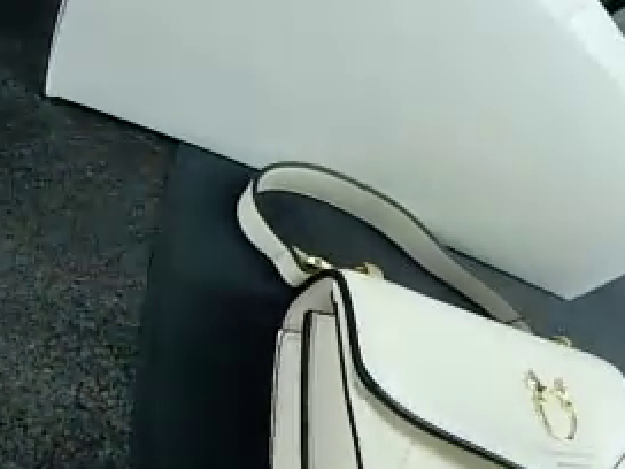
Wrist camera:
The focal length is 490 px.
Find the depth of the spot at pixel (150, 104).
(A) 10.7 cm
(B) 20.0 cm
B
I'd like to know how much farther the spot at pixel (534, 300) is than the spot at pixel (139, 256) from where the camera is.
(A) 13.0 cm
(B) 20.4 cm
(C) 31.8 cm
A
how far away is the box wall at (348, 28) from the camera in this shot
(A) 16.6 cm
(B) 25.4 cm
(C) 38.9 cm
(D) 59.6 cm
A
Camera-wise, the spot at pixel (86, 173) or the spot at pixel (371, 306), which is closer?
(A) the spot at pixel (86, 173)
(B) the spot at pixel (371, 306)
B
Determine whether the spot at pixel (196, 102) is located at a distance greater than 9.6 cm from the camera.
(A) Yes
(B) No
A
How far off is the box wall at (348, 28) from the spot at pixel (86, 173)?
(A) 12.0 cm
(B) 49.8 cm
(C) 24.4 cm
A
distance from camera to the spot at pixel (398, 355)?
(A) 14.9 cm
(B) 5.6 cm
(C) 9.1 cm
A
